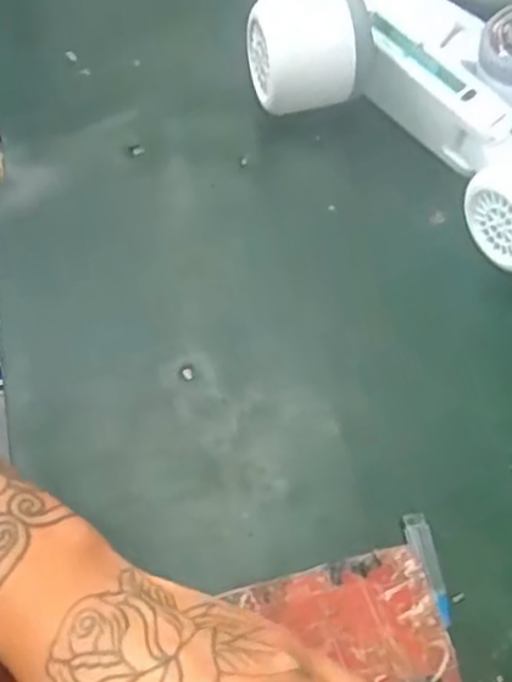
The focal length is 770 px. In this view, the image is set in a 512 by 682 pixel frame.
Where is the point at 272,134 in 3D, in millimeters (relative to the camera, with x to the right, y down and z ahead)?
(8, -114, 439)

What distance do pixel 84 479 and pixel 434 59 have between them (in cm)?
28.7

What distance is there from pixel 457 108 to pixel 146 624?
0.305 metres

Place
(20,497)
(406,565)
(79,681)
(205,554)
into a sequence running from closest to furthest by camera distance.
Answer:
(79,681)
(20,497)
(406,565)
(205,554)

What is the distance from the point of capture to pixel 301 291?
420mm

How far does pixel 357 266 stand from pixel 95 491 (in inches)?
7.26

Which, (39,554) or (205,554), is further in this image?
(205,554)

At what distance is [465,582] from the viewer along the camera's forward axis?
37.4cm

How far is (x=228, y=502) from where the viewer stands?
1.237 ft

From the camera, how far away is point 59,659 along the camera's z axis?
0.837 feet

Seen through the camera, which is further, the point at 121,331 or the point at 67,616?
the point at 121,331

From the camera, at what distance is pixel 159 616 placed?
267mm

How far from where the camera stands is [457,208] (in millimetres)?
436

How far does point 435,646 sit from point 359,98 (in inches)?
11.26

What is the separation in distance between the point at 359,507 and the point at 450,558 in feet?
0.162

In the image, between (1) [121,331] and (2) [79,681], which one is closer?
(2) [79,681]

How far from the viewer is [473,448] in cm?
39.7

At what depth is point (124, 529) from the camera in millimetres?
367

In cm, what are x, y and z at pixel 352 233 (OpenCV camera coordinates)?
(5.2, -5.9, 43.4)

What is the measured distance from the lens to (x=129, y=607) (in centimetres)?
26.9

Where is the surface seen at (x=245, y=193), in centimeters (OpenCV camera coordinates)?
(-0.6, -8.1, 43.0)

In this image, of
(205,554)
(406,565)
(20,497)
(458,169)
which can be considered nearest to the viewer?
(20,497)

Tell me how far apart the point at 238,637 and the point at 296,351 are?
0.173 m
